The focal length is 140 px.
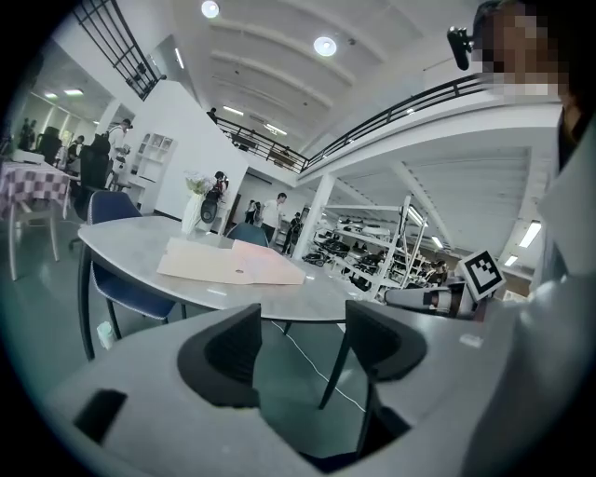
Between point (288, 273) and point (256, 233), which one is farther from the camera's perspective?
point (256, 233)

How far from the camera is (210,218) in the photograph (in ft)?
7.779

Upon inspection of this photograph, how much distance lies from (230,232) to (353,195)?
364.6 cm

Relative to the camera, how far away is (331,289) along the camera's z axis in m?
0.701

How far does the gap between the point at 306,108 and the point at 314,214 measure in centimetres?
537.7

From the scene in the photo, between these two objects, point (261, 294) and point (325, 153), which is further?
point (325, 153)

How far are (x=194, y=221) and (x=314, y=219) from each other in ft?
8.640

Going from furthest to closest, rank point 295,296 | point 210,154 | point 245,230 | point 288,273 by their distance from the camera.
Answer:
point 210,154
point 245,230
point 288,273
point 295,296

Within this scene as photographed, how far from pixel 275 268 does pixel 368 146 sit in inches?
96.56

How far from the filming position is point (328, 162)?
309.2 centimetres

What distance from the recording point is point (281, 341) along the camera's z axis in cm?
104.8

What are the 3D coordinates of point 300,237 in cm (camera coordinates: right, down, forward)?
(-2.0, 1.6, 323.8)

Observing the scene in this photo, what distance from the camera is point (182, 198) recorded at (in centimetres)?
290.5

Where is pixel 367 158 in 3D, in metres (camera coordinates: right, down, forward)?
(1.059, -1.246, 1.973)

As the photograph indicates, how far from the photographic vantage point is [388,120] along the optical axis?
1.834 metres

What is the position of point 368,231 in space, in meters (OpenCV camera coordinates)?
(0.886, -0.065, 1.758)

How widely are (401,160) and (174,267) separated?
2553 millimetres

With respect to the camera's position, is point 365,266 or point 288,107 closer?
point 365,266

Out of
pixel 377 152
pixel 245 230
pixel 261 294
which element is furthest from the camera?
pixel 377 152

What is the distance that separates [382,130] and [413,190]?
1.308 meters

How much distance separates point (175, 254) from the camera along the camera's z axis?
379 millimetres

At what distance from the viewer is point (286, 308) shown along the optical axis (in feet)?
1.291

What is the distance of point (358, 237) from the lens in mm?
1802
